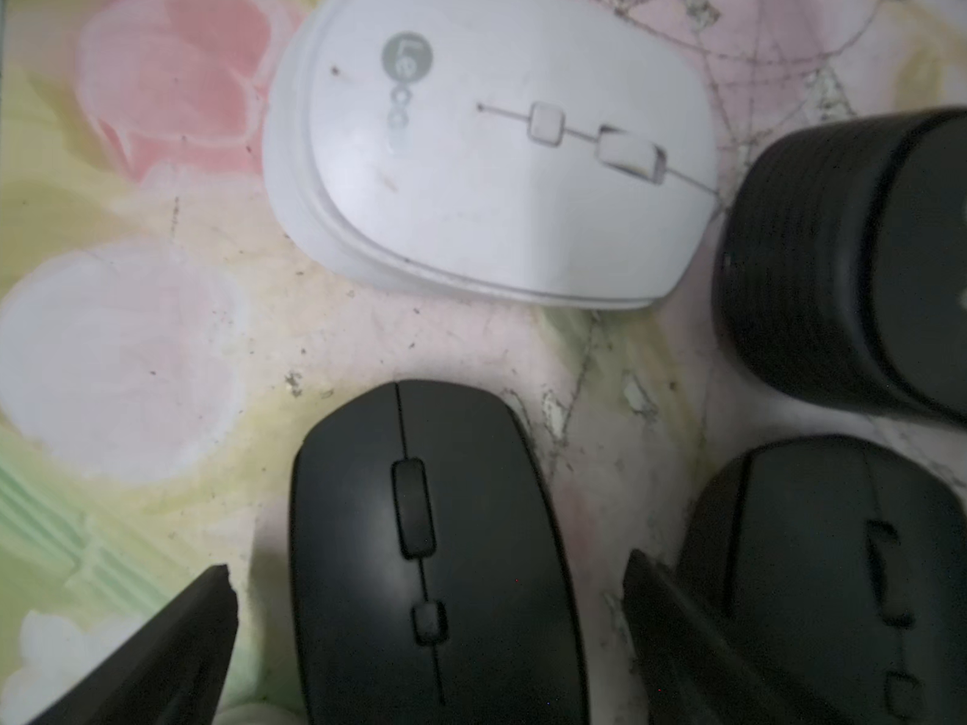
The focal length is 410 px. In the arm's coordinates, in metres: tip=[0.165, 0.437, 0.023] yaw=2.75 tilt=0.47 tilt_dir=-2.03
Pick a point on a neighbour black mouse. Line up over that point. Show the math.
Neighbour black mouse: pixel (831, 564)
Spot straight below the gripper: (429, 584)
Gap right in the picture ≈ 0.081 m
Gap up in the picture ≈ 0.012 m
Picture right, in the arm's axes = (cos(yaw), sin(yaw)) = (cos(2.75), sin(2.75)) = (-0.924, 0.382)
Picture up, in the arm's axes = (-sin(yaw), cos(yaw)) = (-0.382, -0.924)
Move = gap right · picture right + gap up · picture up = 0.081 · (-0.924, 0.382) + 0.012 · (-0.382, -0.924) = (-0.079, 0.020) m
Goal = tip + move = (0.165, 0.437) + (-0.079, 0.020) = (0.086, 0.457) m
Length of the move = √((-0.079)² + 0.020²) = 0.081 m
Lined up before the move (within 0.02 m)? 0.081 ≥ 0.02, so no
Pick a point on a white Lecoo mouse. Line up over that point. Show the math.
White Lecoo mouse: pixel (480, 158)
Spot straight below the gripper: (429, 584)
Gap right in the picture ≈ 0.008 m
Gap up in the picture ≈ 0.083 m
Picture right, in the arm's axes = (cos(yaw), sin(yaw)) = (cos(2.75), sin(2.75)) = (-0.924, 0.382)
Picture up, in the arm's axes = (-sin(yaw), cos(yaw)) = (-0.382, -0.924)
Move = gap right · picture right + gap up · picture up = 0.008 · (-0.924, 0.382) + 0.083 · (-0.382, -0.924) = (-0.039, -0.074) m
Goal = tip + move = (0.165, 0.437) + (-0.039, -0.074) = (0.126, 0.363) m
Length of the move = √((-0.039)² + (-0.074)²) = 0.084 m
Lined up before the move (within 0.02 m)? 0.084 ≥ 0.02, so no
